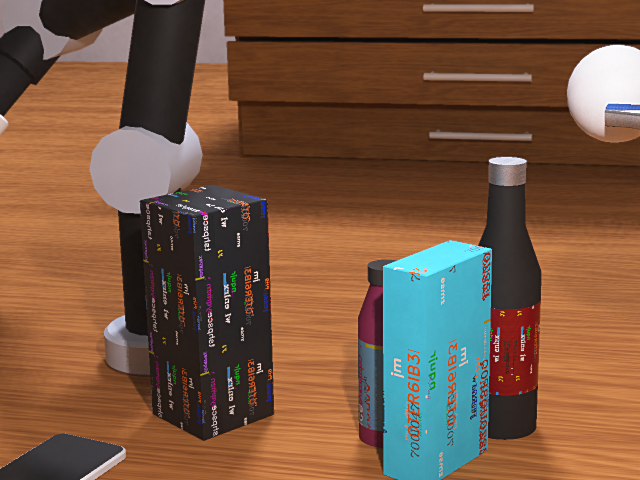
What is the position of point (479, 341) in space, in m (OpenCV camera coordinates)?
(0.125, 0.080, 0.954)

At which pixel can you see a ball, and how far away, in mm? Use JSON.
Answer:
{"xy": [603, 88], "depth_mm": 809}

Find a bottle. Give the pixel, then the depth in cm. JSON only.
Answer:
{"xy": [512, 304], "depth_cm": 97.9}

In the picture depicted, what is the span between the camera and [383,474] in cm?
95.5

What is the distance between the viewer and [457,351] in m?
0.931

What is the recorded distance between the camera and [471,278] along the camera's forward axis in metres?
0.929

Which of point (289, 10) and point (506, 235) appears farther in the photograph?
point (289, 10)

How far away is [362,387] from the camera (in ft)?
3.275

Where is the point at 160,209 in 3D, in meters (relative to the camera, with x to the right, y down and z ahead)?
(-0.131, -0.025, 0.998)

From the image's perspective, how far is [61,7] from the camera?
4.063 feet

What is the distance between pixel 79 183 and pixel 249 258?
992 millimetres

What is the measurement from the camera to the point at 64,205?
1.807m

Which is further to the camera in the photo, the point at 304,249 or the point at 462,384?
the point at 304,249

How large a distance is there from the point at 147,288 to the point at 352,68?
0.977m

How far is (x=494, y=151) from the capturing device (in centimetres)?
199.9

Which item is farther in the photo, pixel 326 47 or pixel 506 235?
pixel 326 47

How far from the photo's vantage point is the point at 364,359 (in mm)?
989

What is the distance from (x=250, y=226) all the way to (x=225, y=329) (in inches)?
3.48

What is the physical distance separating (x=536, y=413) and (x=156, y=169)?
400 mm
